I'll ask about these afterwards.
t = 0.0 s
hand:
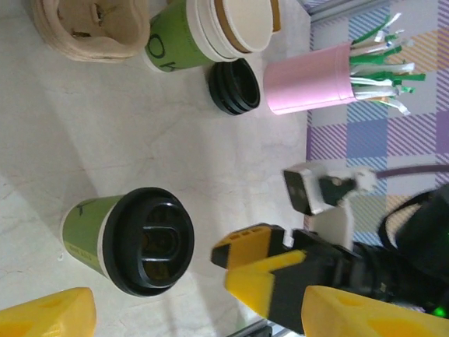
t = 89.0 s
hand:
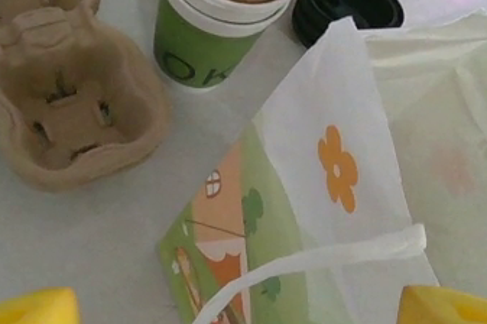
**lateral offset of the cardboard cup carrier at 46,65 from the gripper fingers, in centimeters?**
That's 12.3 cm left.

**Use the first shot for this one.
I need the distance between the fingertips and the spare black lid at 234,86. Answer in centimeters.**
39.5 cm.

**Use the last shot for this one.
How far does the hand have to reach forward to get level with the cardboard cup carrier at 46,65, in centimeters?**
The cardboard cup carrier at 46,65: 27.9 cm.

